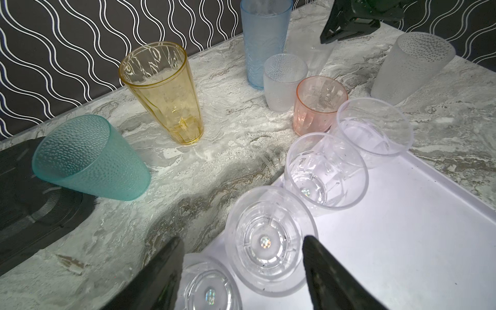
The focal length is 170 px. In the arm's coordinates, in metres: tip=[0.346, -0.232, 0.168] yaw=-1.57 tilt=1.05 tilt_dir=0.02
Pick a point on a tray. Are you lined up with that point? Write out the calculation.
Tray: pixel (412, 241)
Going straight down, the gripper lands at: (249, 258)
Offset right in the picture ≈ 0.210 m
Offset up in the picture ≈ 0.015 m
Picture right, in the arm's axes = (cos(yaw), sin(yaw)) = (cos(-1.57), sin(-1.57)) = (0.001, -1.000)
Picture up, in the arm's axes = (-sin(yaw), cos(yaw)) = (1.000, 0.001)
Move = offset right × picture right + offset up × picture up = 0.210 × (0.001, -1.000) + 0.015 × (1.000, 0.001) = (0.015, -0.210) m
Target = tip + move = (0.346, -0.232) + (0.015, -0.210) = (0.361, -0.442) m
Distance to move = √(0.015² + (-0.210)²) = 0.211 m
Lined up (within 0.02 m)? 0.211 ≥ 0.02, so no
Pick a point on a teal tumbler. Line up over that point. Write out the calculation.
Teal tumbler: pixel (85, 158)
Going straight down, the gripper lands at: (249, 258)
Offset right in the picture ≈ -0.211 m
Offset up in the picture ≈ 0.101 m
Picture right, in the arm's axes = (cos(yaw), sin(yaw)) = (cos(-1.57), sin(-1.57)) = (0.001, -1.000)
Picture up, in the arm's axes = (-sin(yaw), cos(yaw)) = (1.000, 0.001)
Move = offset right × picture right + offset up × picture up = -0.211 × (0.001, -1.000) + 0.101 × (1.000, 0.001) = (0.101, 0.211) m
Target = tip + move = (0.346, -0.232) + (0.101, 0.211) = (0.447, -0.021) m
Distance to move = √(0.101² + 0.211²) = 0.234 m
Lined up to begin with (within 0.02 m)? 0.234 ≥ 0.02, so no
